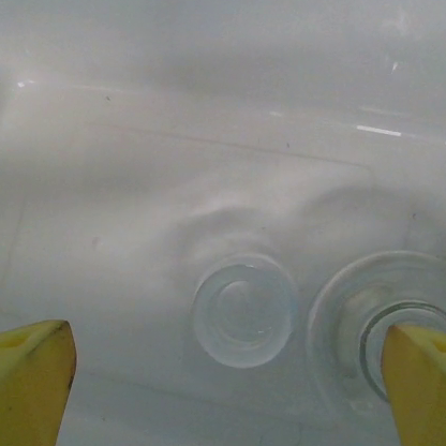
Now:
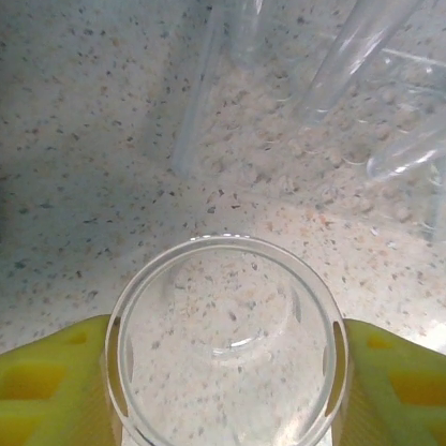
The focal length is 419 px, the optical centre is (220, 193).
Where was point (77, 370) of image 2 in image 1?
on the gripper
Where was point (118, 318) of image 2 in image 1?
on the gripper
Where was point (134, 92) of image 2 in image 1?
out of view
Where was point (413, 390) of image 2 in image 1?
on the gripper
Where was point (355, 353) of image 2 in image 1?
on the gripper
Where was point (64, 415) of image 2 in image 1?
on the gripper
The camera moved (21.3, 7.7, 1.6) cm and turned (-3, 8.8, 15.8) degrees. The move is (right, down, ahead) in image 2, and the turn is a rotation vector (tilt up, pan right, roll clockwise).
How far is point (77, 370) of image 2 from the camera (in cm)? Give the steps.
In image 1: it moves with the camera, so can't triangulate
Depth by eye: about 6.8 cm
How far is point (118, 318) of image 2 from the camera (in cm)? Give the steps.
In image 1: it moves with the camera, so can't triangulate
Depth by eye: about 8.6 cm
